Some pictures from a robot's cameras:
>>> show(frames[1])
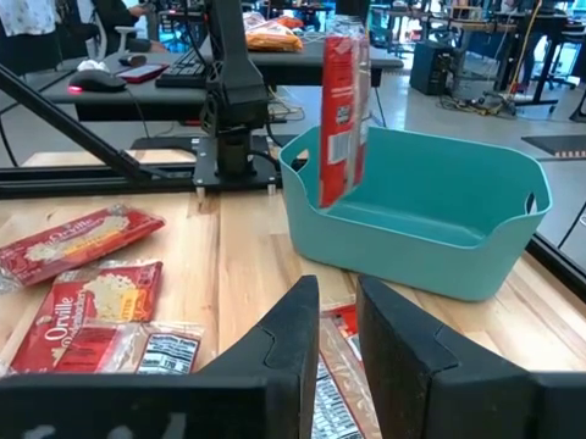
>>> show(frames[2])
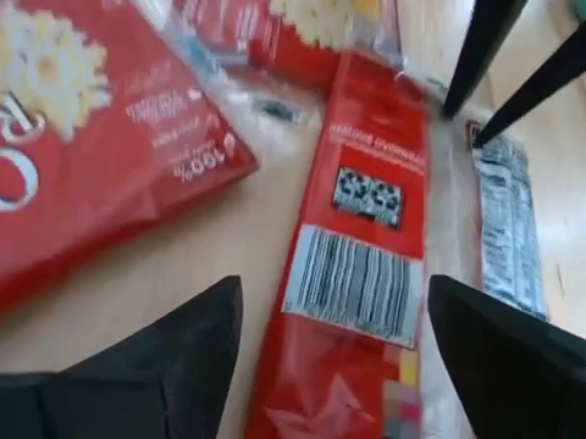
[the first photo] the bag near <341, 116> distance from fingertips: 0.30 metres
